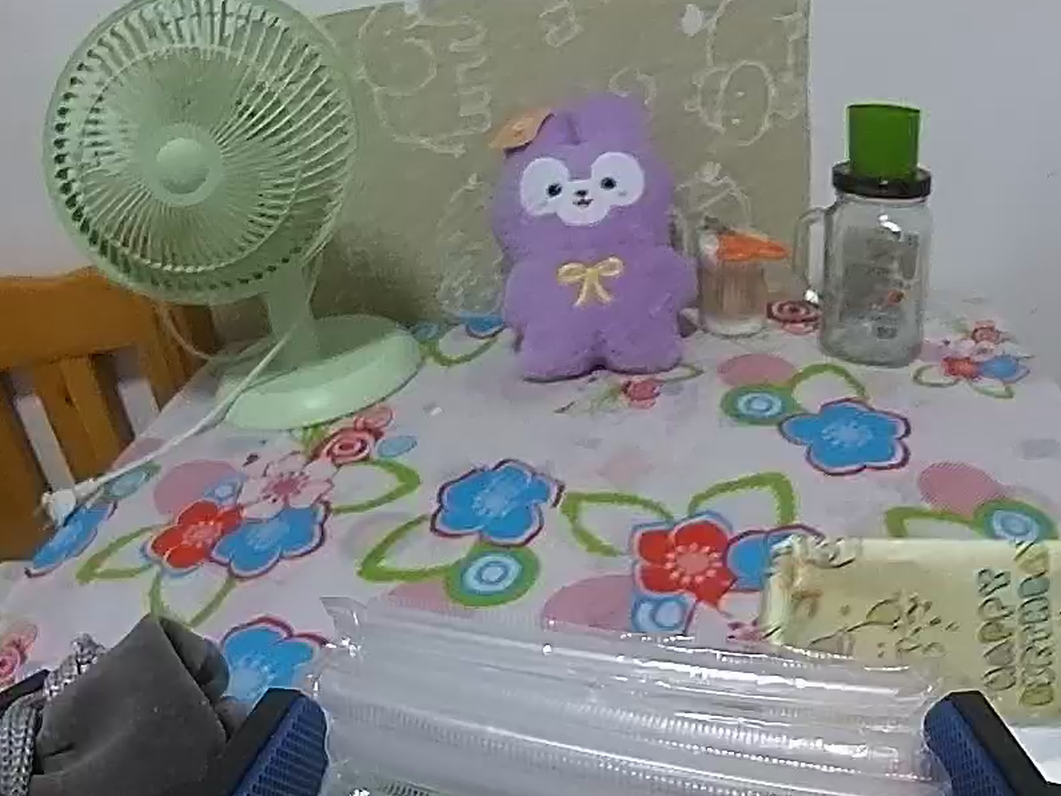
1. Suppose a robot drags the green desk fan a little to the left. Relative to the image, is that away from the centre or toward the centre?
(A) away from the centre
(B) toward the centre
(A) away from the centre
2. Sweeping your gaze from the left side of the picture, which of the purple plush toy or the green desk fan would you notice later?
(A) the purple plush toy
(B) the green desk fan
(A) the purple plush toy
